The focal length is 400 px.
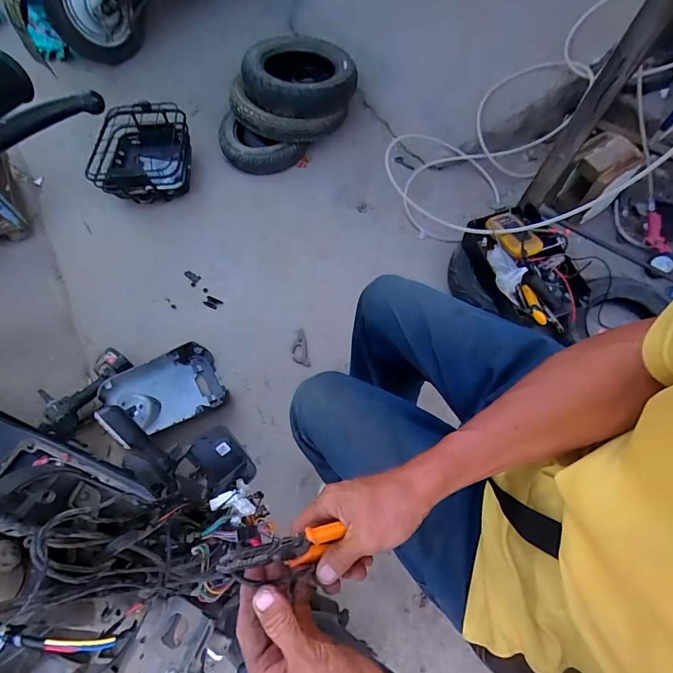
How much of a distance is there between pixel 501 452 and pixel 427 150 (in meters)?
1.216

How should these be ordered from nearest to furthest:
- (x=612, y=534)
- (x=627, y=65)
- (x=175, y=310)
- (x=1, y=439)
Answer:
(x=612, y=534) < (x=1, y=439) < (x=627, y=65) < (x=175, y=310)

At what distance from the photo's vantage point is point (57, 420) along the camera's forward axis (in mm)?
962

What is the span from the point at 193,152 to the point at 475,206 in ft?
3.111

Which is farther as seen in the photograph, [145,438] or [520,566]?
[145,438]

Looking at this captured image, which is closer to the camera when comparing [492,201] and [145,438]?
[145,438]

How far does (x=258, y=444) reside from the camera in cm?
105.3

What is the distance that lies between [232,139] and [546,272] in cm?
103.2

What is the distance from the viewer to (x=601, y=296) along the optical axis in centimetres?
113.7

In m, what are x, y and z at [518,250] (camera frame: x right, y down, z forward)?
(0.460, -0.217, 1.027)

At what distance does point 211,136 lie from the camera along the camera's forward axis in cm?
131.3

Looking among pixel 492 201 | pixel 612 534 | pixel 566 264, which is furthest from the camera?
pixel 492 201

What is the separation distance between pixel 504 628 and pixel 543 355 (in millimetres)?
324

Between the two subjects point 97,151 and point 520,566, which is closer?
point 520,566

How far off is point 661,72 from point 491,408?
4.884 feet

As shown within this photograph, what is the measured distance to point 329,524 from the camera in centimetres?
35.8

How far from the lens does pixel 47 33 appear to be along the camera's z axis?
143.8 cm

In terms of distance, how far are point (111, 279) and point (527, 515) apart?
125.6 centimetres

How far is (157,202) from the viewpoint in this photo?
1.296 meters

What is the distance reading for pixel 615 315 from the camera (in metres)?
1.144

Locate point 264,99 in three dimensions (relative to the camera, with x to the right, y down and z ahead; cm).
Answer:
(-21.4, -69.7, 119.3)

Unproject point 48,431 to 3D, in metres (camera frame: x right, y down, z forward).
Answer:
(-0.652, 0.216, 0.888)

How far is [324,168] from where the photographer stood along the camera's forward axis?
1396 mm
